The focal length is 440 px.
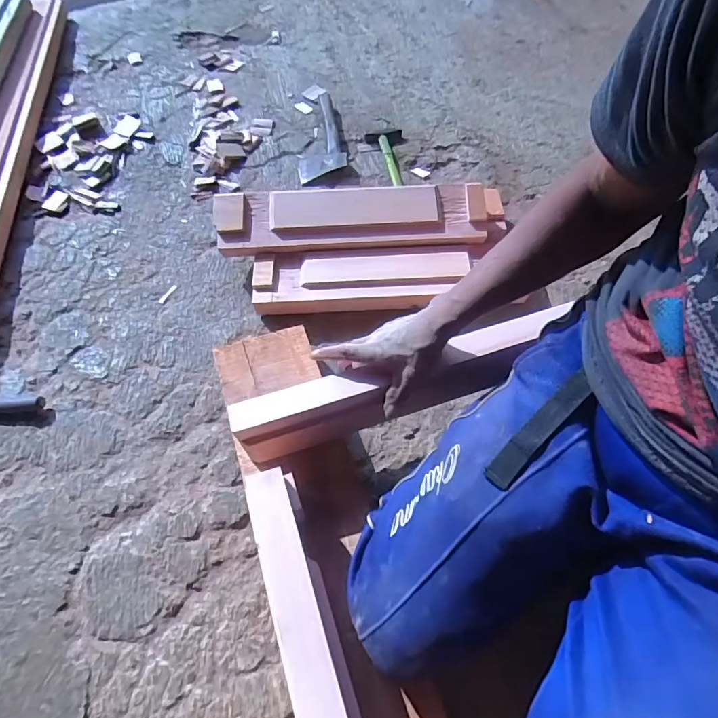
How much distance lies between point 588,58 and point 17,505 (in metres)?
1.644

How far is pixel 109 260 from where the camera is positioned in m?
0.878

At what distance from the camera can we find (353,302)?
0.789m

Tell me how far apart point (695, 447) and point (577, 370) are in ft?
0.371

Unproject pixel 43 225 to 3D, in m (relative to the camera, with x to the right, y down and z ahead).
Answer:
(-0.678, -0.288, 0.932)

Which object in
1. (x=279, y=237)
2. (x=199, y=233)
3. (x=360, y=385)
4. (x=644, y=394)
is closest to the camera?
(x=644, y=394)

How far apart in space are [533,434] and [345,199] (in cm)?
56.3

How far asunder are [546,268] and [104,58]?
139.4 cm

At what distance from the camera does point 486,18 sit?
1334 mm

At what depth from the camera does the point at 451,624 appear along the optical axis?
1.379 feet

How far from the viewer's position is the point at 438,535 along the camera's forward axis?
1.400 ft

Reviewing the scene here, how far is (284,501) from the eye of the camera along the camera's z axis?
50.5 cm

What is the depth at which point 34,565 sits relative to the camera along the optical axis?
0.621 m

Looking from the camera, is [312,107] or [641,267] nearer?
[641,267]

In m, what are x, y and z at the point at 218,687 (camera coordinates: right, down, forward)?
(-0.176, 0.407, 0.564)

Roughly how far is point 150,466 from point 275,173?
0.687 metres

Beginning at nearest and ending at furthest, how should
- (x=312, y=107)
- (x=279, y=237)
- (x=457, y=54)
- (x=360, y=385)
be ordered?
(x=360, y=385)
(x=279, y=237)
(x=312, y=107)
(x=457, y=54)

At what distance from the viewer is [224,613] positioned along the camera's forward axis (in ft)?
1.974

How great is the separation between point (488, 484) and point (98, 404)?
63.8 centimetres

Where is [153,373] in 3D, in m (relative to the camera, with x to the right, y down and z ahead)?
(-0.354, 0.024, 0.759)

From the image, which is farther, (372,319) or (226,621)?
(372,319)

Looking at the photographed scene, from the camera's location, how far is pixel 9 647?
57.9cm

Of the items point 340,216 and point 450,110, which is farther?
point 450,110
